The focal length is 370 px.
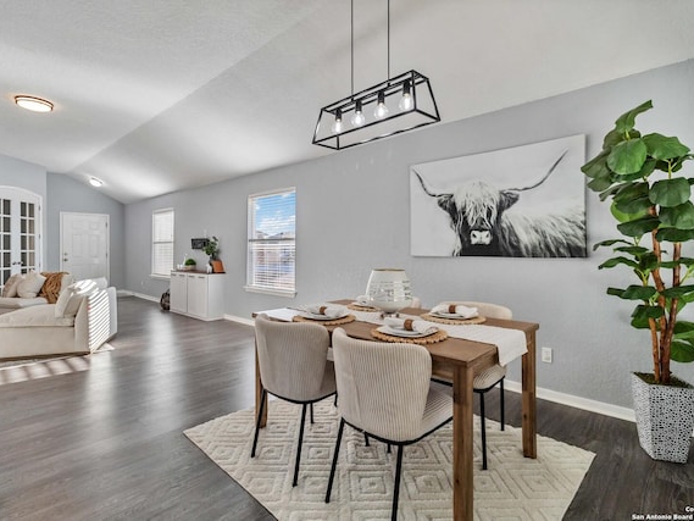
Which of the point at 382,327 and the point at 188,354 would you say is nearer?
the point at 382,327

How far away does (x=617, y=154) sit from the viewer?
6.75 feet

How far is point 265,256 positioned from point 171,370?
8.16 ft

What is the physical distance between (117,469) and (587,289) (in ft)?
11.0

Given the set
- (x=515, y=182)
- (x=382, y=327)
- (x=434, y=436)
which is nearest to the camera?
(x=382, y=327)

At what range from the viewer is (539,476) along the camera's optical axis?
6.57ft

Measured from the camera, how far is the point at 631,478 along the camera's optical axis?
1.99 m

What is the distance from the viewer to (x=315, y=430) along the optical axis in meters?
2.53

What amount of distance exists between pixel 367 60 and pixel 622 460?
3.35m

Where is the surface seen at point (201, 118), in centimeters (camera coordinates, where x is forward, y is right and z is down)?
(480, -188, -183)

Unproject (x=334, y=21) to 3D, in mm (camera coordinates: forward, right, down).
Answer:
(2830, -92, -1825)

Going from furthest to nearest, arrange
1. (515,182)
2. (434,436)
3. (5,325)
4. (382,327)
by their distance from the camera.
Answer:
(5,325) → (515,182) → (434,436) → (382,327)

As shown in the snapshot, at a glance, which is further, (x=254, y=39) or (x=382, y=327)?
(x=254, y=39)

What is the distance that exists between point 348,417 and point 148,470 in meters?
1.22

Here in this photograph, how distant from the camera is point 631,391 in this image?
8.71 feet

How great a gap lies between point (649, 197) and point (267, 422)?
2.73 m

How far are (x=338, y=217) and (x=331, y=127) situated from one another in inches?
42.4

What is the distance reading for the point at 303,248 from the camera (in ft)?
17.0

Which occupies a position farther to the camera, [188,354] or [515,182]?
[188,354]

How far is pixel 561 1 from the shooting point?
7.69ft

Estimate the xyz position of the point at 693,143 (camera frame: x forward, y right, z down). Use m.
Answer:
(2.46, 2.29, -0.78)

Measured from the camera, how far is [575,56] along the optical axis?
2.63 meters

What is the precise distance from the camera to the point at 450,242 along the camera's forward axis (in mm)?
3564
